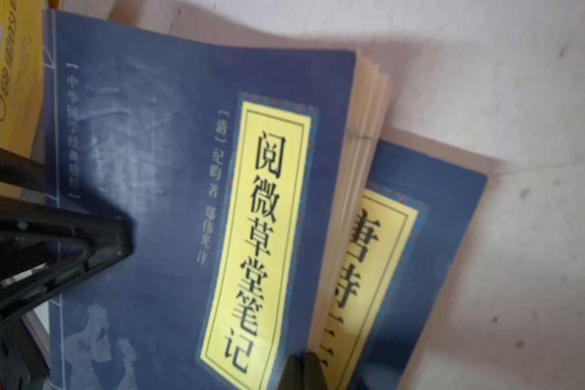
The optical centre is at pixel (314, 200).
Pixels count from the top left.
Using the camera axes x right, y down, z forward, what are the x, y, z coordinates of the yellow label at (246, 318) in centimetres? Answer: [-2.1, 3.9, 10.5]
